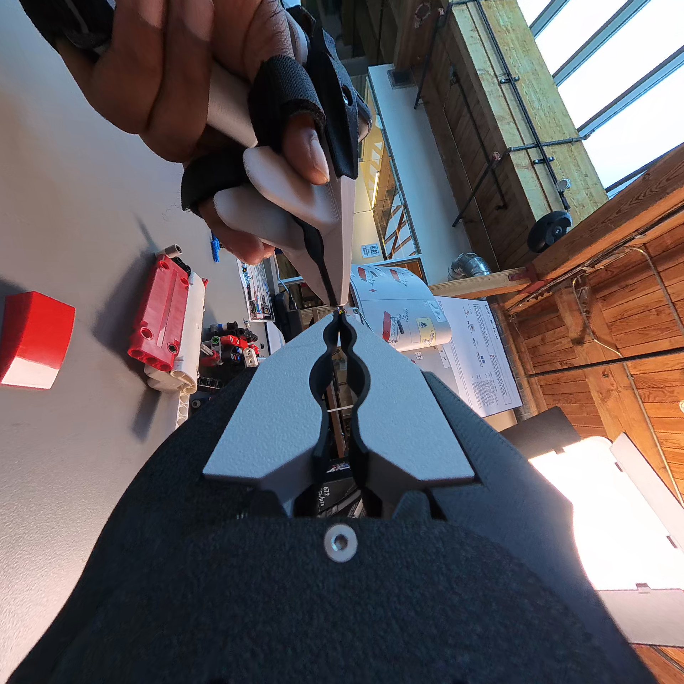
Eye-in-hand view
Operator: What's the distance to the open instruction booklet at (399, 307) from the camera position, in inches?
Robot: 22.4 inches.
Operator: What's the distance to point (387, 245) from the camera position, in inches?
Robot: 185.8 inches.
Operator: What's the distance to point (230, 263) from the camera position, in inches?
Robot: 14.7 inches.
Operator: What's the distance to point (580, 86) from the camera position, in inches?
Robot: 137.5 inches.
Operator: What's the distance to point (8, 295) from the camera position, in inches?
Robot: 4.0 inches.
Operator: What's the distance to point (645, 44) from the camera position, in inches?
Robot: 116.5 inches.
